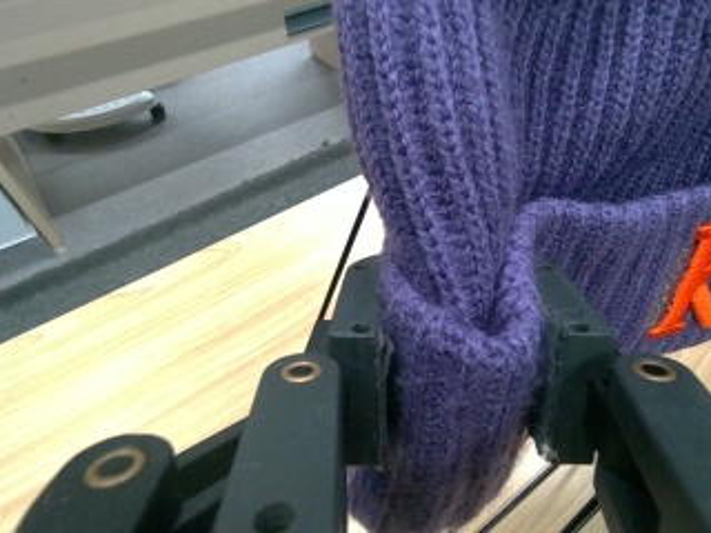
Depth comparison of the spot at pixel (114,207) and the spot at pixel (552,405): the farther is the spot at pixel (114,207).
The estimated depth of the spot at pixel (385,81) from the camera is 2.6 inches.
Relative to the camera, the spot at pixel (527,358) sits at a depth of 2.7 inches.
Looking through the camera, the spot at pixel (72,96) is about 46.4 inches away.
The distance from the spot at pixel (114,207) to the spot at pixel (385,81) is 61.3 inches.
